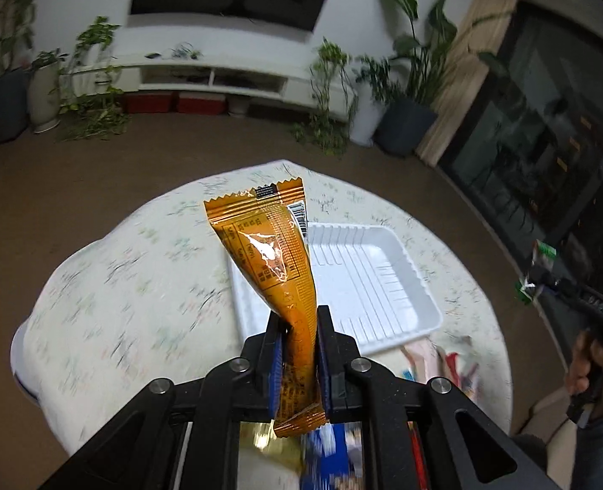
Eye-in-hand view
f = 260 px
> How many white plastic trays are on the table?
Just one
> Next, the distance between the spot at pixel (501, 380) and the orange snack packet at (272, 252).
1.7 ft
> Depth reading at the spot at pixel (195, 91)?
5.0 ft
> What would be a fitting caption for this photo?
A gripper holds up a shiny orange packet over a table in a living room.
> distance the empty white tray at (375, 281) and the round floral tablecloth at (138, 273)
1.1 ft
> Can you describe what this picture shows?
A black gripper holds an orange packet above a round, pattern-covered table with a white tray and other packets on it, while potted plants and a low white cabinet stand in the background.
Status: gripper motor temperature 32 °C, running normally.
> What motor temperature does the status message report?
The reported gripper motor temperature is 32 °C.
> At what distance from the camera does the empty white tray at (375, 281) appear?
1.3 ft
